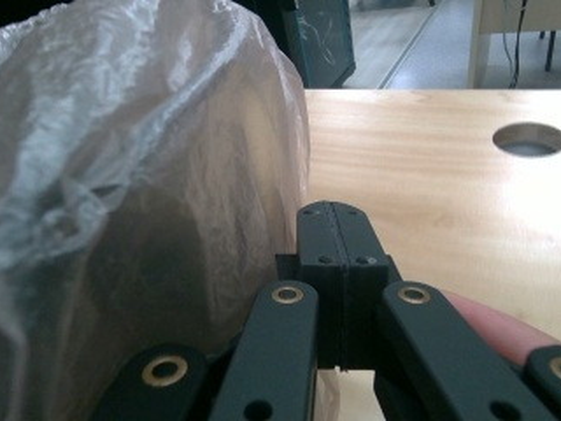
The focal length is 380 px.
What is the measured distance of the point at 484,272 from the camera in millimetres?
201

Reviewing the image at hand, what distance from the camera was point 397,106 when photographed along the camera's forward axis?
0.364 meters

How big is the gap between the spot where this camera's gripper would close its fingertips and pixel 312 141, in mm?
250

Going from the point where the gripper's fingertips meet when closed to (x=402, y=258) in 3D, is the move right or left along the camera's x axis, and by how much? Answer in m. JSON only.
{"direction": "right", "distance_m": 0.058}

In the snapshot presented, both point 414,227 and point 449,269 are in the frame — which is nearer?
point 449,269

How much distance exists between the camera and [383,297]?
0.231 ft

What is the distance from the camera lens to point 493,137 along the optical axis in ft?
0.961

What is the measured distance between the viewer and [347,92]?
0.415 meters

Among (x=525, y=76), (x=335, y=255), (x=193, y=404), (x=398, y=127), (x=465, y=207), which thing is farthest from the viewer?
(x=525, y=76)

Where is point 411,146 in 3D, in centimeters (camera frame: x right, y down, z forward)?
(10.7, -5.2, 30.8)

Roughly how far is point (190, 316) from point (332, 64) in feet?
5.934

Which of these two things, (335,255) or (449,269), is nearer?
(335,255)

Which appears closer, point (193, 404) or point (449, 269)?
point (193, 404)

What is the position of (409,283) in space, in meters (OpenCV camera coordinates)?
(0.026, 0.014, 0.074)

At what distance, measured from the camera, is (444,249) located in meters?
0.220

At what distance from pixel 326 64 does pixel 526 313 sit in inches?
65.56

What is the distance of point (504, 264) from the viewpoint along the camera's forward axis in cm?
20.3

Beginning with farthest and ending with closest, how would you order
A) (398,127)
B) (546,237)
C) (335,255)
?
(398,127) → (546,237) → (335,255)

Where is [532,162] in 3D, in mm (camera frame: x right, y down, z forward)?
(178, -34, 260)

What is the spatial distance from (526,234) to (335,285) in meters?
0.189

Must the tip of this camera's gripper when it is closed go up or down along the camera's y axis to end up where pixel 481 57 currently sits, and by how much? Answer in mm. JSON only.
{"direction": "up", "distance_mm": 581}

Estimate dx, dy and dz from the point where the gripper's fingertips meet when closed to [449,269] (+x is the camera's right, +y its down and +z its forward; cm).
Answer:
(8.1, 2.6, 9.7)

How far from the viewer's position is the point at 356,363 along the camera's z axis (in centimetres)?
8.0

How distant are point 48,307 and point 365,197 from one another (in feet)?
0.773

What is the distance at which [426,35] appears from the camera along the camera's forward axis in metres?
2.224

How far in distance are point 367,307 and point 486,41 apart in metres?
1.611

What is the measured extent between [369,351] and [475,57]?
5.146ft
